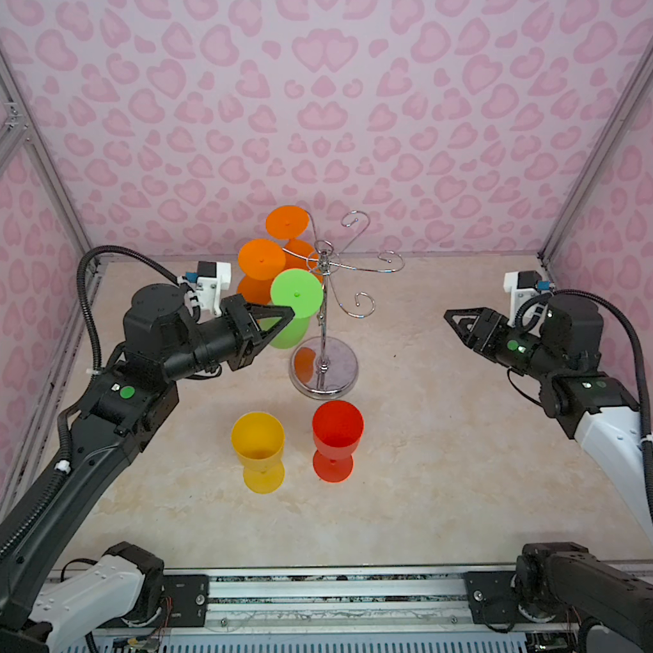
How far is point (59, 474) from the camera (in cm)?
45.3
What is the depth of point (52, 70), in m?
0.90
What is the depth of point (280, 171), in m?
1.08
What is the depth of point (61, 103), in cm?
94.5
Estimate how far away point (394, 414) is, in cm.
95.3
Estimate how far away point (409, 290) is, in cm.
116.7
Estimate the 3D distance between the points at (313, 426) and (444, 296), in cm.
55.4
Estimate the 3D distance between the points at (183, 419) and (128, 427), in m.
0.47
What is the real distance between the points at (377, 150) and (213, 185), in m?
0.38
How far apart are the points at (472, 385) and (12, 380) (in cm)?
93.8
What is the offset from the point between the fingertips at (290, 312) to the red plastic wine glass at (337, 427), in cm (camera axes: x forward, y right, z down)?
9.4, 7.4, 18.7
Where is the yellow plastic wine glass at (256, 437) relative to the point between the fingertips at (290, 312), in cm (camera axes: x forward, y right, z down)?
13.5, -5.8, 21.4
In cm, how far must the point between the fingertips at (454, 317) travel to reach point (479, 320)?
7.1
